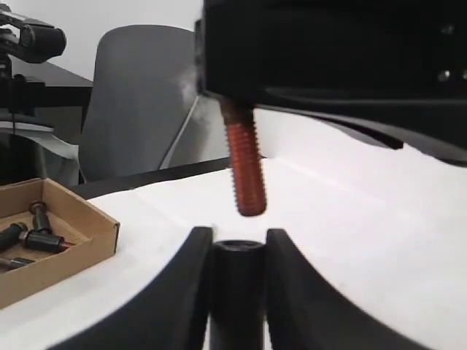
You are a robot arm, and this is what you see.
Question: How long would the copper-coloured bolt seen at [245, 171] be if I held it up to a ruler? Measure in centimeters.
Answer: 2.8

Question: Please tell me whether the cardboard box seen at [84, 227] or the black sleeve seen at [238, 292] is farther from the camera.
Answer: cardboard box

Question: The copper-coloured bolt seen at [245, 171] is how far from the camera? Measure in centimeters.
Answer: 9.1

